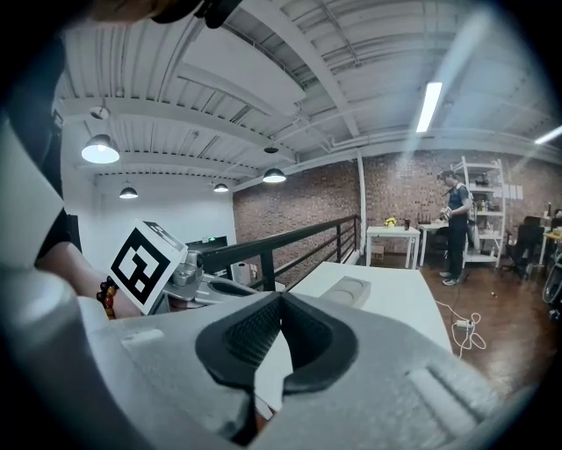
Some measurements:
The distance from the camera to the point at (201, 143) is 2.60 m.
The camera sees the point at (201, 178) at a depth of 4.84 m.
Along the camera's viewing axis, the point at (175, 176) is 4.07 m out.
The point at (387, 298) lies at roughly 0.41 m from the camera.
